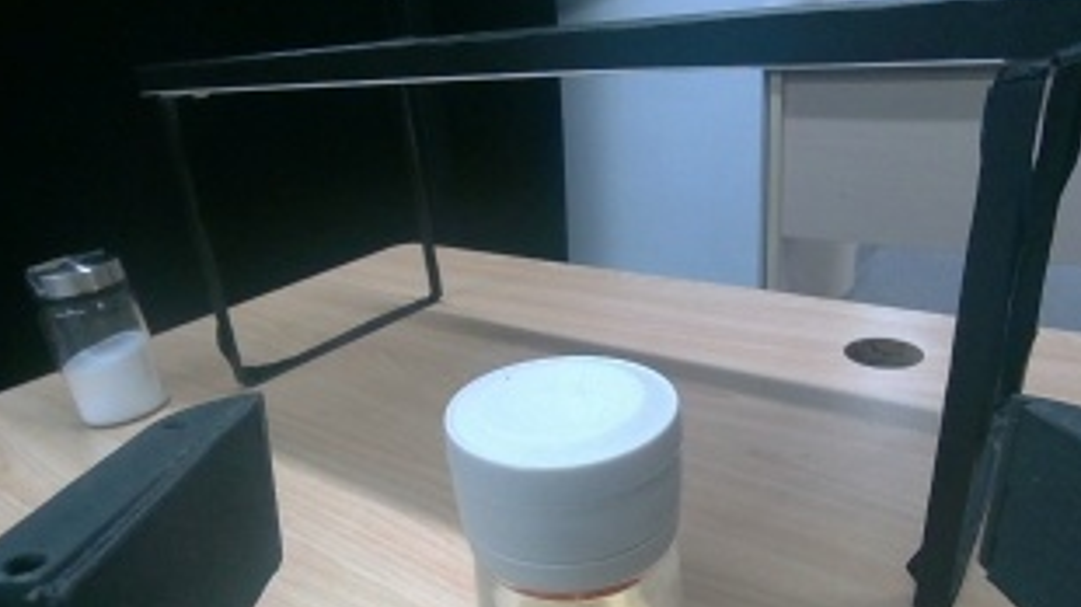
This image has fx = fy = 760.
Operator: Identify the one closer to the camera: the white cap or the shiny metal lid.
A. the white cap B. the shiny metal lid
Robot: A
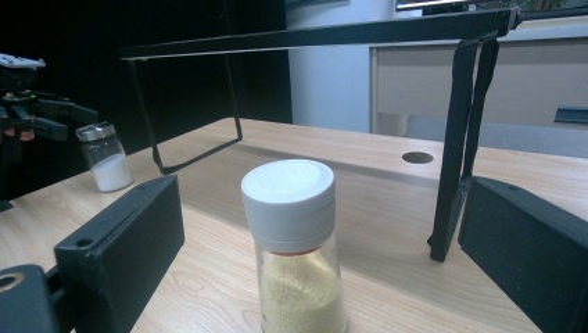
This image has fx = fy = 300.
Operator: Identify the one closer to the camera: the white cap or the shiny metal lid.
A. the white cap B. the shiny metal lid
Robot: A
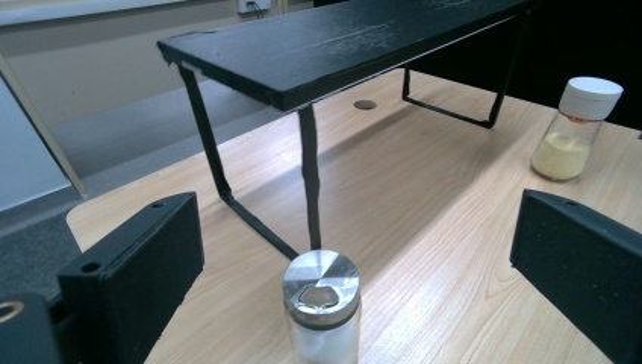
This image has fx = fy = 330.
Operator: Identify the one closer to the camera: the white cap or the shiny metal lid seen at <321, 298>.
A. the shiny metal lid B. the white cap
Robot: A
